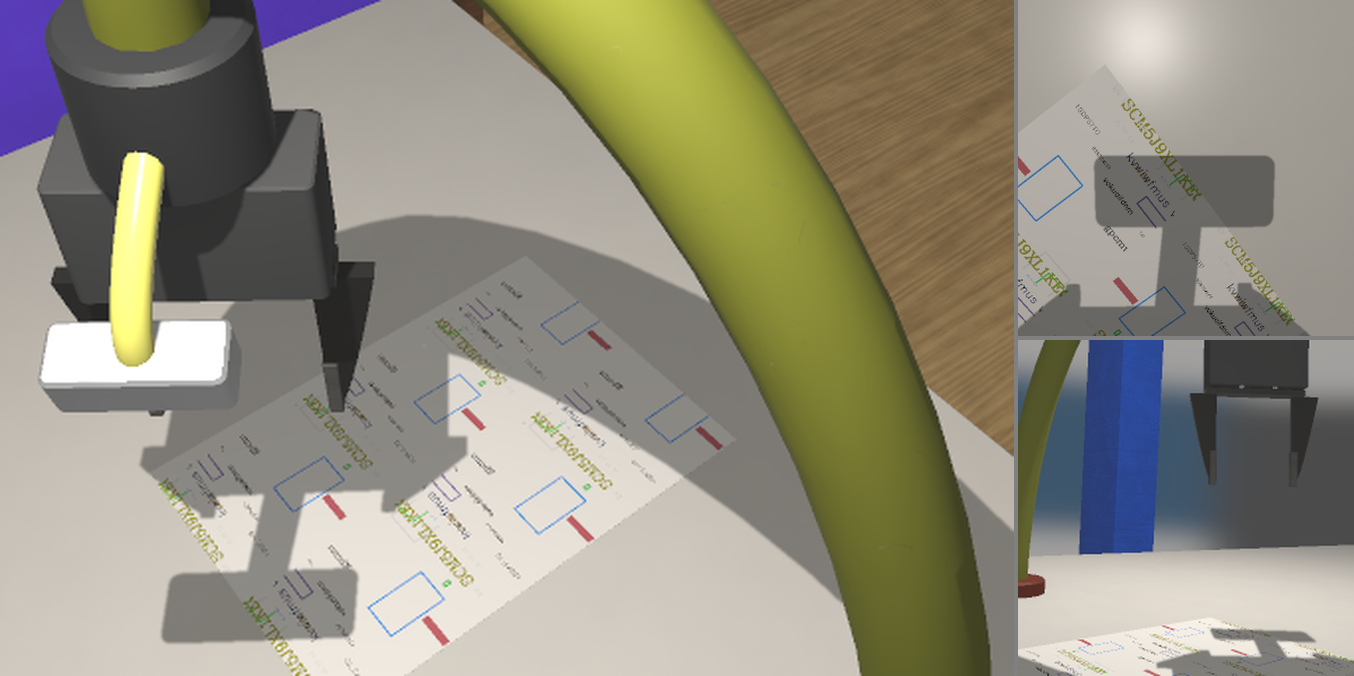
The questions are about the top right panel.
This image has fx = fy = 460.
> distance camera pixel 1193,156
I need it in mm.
Around 273 mm.
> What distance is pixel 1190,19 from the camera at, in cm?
I'd say 26.0 cm.
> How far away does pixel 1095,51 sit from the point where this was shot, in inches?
Around 10.2 in.
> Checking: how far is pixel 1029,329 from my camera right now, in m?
About 0.284 m from the camera.
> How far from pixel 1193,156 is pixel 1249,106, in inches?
Somewhere around 1.7 in.
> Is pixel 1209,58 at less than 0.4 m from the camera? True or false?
true
